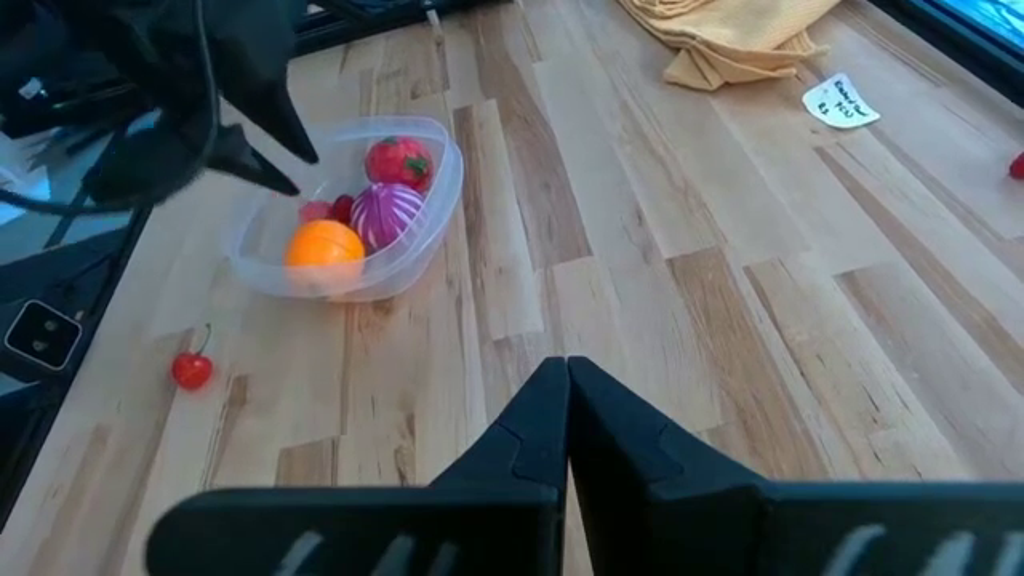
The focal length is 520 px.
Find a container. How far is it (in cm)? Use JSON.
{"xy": [364, 280], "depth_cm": 33.8}
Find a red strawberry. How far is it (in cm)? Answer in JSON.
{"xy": [400, 162], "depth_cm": 39.2}
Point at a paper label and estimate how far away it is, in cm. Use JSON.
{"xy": [834, 103], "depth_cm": 40.3}
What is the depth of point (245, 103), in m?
0.30
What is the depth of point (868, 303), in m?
0.30
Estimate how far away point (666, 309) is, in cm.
32.4
